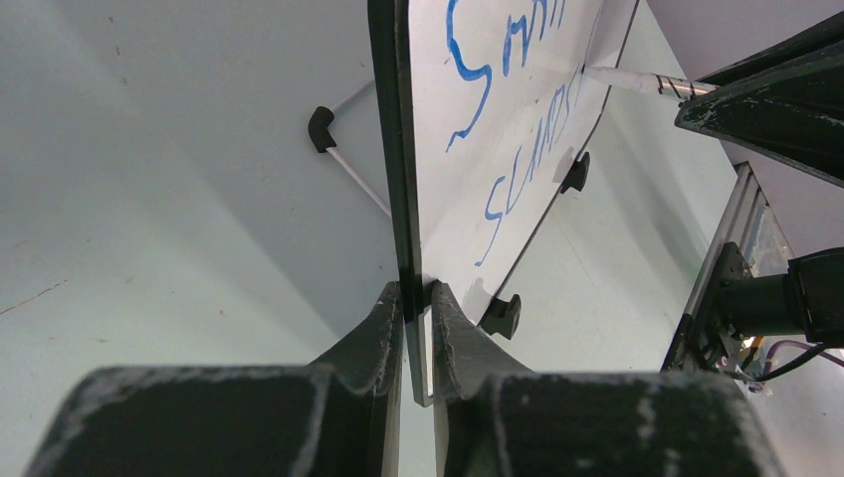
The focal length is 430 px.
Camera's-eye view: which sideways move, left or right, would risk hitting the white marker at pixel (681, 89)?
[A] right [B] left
[A] right
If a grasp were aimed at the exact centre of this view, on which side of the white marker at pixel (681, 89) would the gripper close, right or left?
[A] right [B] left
[B] left
